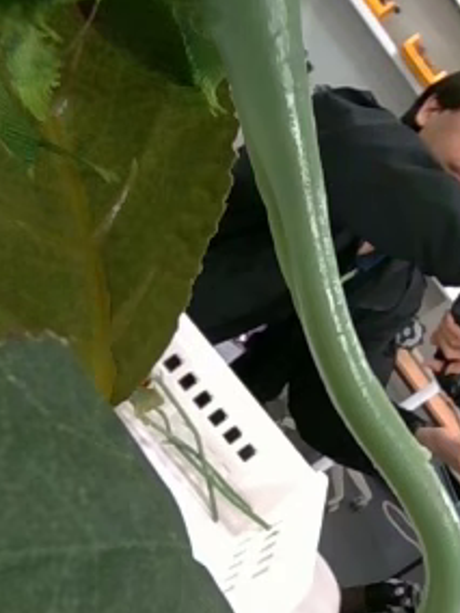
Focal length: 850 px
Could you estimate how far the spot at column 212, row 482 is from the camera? 911 millimeters, roughly.
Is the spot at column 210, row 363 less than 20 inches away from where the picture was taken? no
